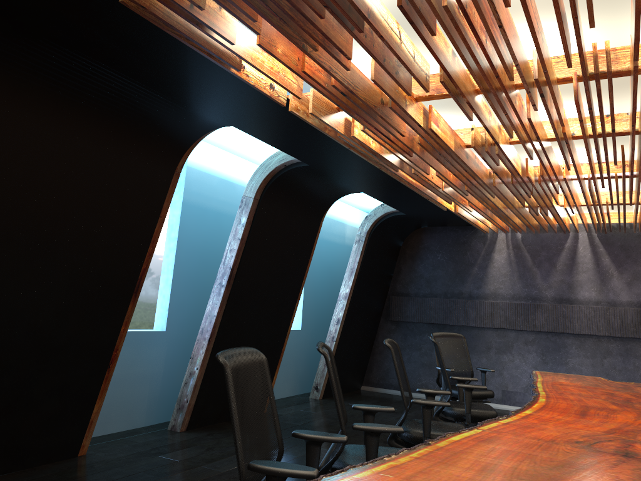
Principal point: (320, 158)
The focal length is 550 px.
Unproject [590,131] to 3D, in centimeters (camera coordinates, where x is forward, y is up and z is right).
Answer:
(494, 24, 243)

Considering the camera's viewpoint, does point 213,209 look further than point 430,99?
Yes

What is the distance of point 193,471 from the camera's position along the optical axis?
188 inches

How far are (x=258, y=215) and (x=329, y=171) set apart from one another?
1003mm

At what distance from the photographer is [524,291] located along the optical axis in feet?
30.9

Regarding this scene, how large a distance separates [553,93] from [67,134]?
360 cm

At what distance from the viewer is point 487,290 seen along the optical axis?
9712mm

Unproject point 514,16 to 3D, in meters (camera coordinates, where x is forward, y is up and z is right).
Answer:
(3.97, 1.02, 1.40)

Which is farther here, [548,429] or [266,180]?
[266,180]

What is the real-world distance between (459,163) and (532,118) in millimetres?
1320

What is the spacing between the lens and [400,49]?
3.29 metres

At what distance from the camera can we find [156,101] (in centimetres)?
458

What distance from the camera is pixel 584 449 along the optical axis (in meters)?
2.88

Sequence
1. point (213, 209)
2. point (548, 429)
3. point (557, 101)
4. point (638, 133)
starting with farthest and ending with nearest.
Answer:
point (213, 209), point (638, 133), point (557, 101), point (548, 429)

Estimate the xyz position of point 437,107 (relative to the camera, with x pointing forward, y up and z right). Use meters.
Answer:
(5.80, 0.54, 1.24)

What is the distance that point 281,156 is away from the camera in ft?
21.3

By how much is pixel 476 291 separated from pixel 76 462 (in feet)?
23.0

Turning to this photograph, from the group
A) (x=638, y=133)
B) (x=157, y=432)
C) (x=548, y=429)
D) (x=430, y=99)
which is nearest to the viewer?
(x=548, y=429)

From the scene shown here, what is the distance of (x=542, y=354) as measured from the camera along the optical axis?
29.7ft

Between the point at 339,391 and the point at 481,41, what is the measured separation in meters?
2.42

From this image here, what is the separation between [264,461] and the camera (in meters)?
2.31

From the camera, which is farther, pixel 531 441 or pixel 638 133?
pixel 638 133

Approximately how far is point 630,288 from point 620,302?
278 mm
